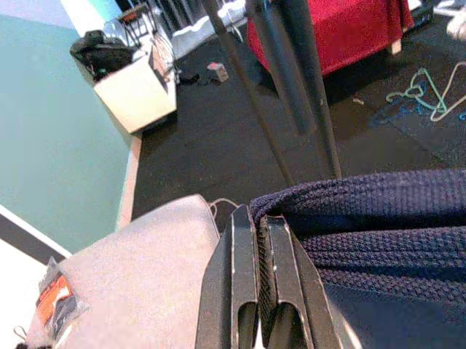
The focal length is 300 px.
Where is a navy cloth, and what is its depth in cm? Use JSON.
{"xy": [386, 233], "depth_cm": 8.1}
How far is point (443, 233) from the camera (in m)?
0.07
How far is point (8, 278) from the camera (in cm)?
77.3
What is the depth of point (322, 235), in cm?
9.5
